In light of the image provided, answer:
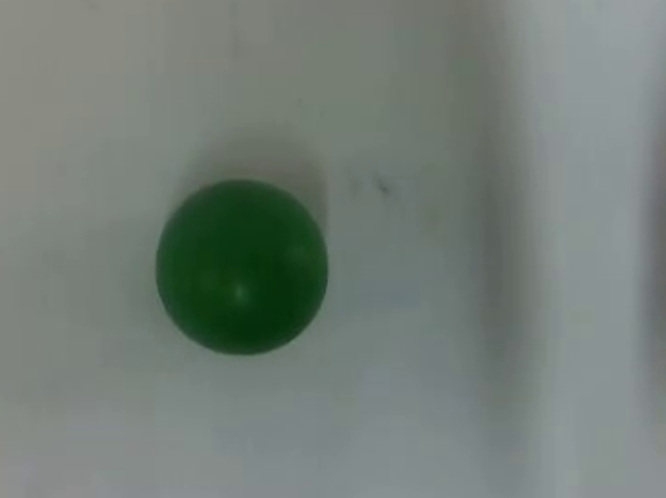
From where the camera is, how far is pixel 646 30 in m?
0.38

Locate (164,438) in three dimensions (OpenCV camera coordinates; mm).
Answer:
(-46, 51, 302)

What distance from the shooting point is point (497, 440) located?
0.35 m

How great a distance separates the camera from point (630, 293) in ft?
1.23

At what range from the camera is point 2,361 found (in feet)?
0.93

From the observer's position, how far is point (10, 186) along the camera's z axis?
286 millimetres

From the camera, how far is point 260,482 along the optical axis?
31.4cm

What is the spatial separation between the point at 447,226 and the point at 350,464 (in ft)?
0.25

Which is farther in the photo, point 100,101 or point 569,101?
point 569,101

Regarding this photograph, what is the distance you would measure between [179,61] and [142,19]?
0.01 metres

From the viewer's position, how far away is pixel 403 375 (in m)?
0.34

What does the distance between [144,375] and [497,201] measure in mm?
123

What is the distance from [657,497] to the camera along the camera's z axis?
1.242ft

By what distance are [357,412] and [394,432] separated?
0.01 m

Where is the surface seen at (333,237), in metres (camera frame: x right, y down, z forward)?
(0.000, -0.003, 0.325)

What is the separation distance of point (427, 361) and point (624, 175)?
0.310 ft

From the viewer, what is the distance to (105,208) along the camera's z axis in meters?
0.30

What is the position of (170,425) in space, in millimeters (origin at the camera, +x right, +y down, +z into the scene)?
(-44, 48, 303)

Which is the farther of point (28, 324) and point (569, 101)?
point (569, 101)

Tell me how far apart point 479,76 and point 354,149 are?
0.161ft

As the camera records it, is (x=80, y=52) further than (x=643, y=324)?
No
